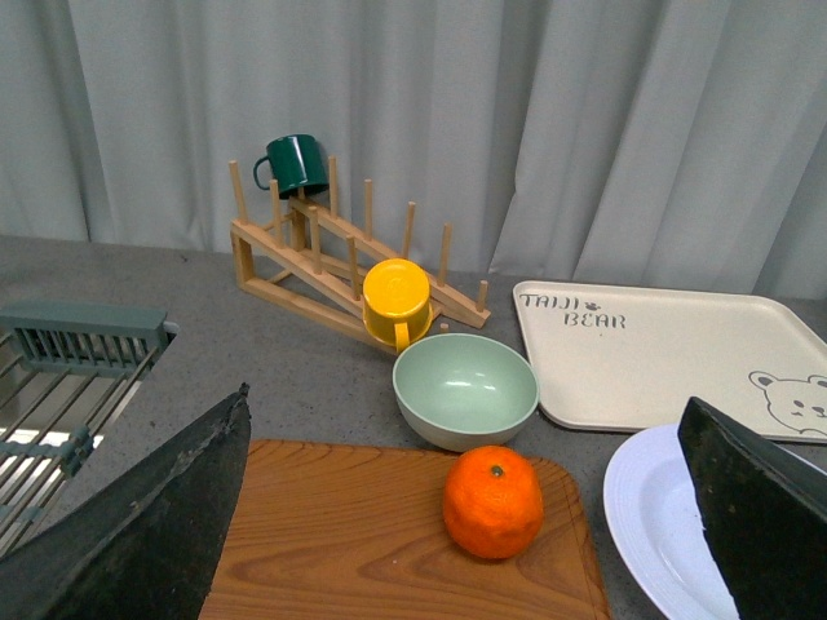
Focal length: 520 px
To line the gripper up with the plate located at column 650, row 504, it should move 0.185 m right and 0.276 m down.
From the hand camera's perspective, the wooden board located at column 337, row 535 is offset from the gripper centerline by 0.272 m down.
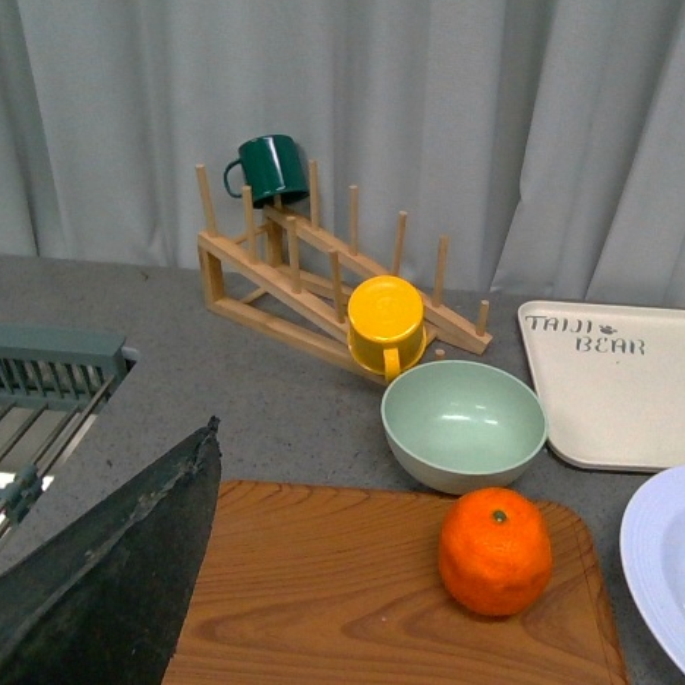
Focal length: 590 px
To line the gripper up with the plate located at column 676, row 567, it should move 0.185 m right and 0.280 m down.
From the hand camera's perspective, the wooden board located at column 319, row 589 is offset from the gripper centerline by 0.272 m down.
